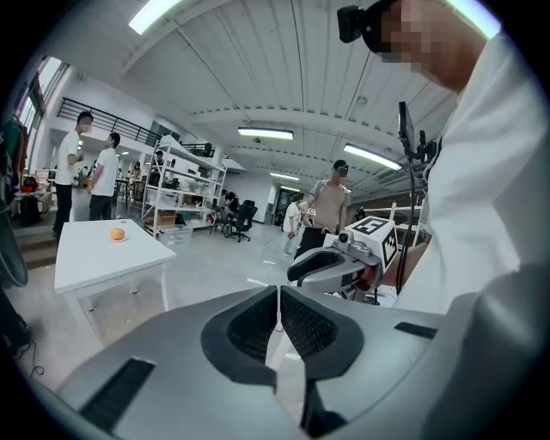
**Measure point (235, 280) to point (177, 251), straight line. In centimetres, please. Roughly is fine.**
Roughly 138 cm.

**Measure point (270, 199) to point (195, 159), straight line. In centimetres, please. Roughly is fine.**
Roughly 325 cm.

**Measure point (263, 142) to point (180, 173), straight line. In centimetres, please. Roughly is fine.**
Roughly 245 cm.

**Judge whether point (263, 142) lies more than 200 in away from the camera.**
No.

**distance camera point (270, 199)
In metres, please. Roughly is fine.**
Roughly 5.44 m.

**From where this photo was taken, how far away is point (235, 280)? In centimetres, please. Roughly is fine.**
Roughly 192 cm.

